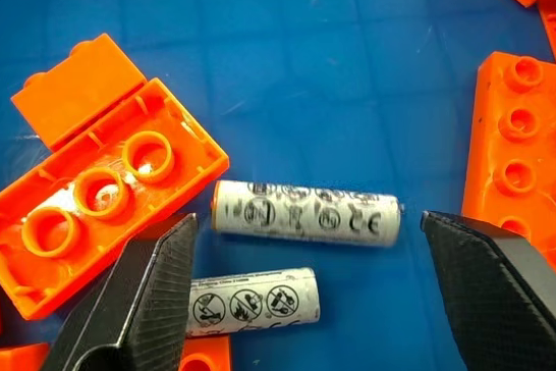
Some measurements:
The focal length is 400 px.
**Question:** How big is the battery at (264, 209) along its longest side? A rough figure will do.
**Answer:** 5 centimeters

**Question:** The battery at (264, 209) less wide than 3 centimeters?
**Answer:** yep

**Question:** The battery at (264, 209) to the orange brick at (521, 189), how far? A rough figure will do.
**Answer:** 7 centimeters

